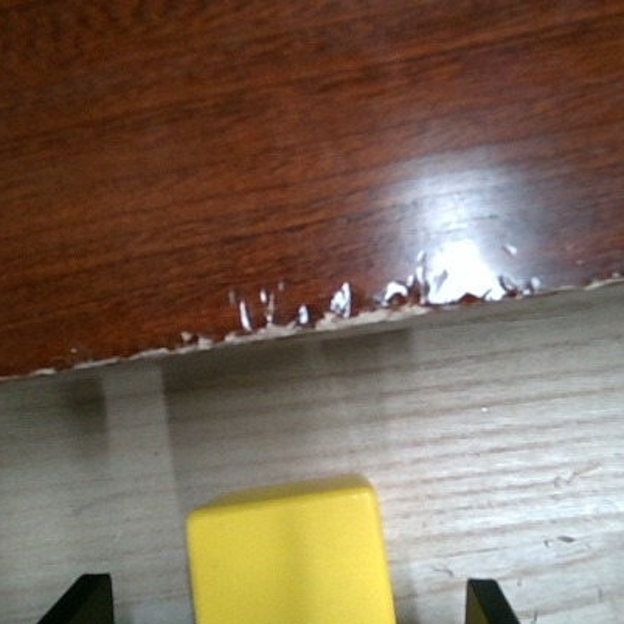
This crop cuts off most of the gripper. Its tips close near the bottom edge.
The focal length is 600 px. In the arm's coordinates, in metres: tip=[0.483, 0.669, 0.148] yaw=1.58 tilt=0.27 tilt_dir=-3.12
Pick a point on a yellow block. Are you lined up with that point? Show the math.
Yellow block: at (294, 590)
Where the gripper would land: (294, 593)
Error right in the picture: about 0.000 m
Error up in the picture: about 0.004 m
Picture right, in the arm's axes = (cos(yaw), sin(yaw)) = (cos(1.58), sin(1.58)) = (-0.009, 1.000)
Picture up, in the arm's axes = (-sin(yaw), cos(yaw)) = (-1.000, -0.009)
Move = error right * picture right + error up * picture up = 0.000 * (-0.009, 1.000) + 0.004 * (-1.000, -0.009) = (-0.004, 0.000) m
New position = tip + move = (0.483, 0.669) + (-0.004, 0.000) = (0.479, 0.669) m
Length of the move = sqrt((-0.004)^2 + 0.000^2) = 0.004 m
Lined up (within 0.02 m)? 0.004 < 0.02, so yes
